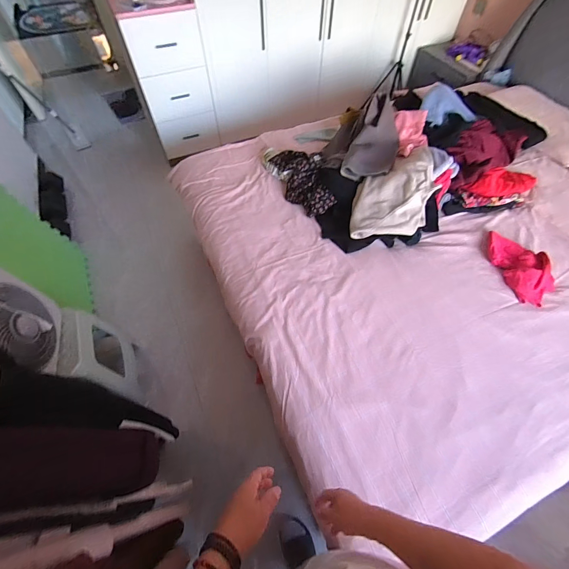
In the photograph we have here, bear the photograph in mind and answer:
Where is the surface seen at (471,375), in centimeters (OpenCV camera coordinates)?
(59.1, 28.7, 94.8)

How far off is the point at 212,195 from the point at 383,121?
33.55 inches

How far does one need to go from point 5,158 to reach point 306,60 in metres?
2.133

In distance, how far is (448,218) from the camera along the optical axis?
130.3 centimetres

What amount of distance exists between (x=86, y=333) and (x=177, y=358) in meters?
0.525

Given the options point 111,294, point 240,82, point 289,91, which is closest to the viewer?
point 111,294

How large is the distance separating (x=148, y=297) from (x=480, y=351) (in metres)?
1.609

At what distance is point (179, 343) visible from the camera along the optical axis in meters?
1.577

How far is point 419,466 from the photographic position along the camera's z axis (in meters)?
0.811

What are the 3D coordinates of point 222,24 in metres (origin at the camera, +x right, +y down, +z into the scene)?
(-0.360, -1.497, 1.725)

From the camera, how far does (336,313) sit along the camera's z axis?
3.479ft

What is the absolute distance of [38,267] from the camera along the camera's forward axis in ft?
4.697

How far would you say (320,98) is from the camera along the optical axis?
7.856ft

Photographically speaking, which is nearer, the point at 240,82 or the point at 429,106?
the point at 429,106

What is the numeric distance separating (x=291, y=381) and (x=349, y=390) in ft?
0.583

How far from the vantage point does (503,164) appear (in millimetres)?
1381

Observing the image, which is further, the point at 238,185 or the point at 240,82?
the point at 240,82

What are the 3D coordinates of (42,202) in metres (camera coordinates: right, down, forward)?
(-1.563, -0.532, 1.932)

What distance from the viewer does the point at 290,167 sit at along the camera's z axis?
4.533 ft

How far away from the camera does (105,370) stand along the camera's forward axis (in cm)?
112.6

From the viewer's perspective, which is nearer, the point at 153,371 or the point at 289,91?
the point at 153,371

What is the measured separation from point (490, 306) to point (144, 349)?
1594mm

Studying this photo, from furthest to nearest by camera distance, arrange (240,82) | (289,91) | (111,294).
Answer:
(289,91) → (240,82) → (111,294)
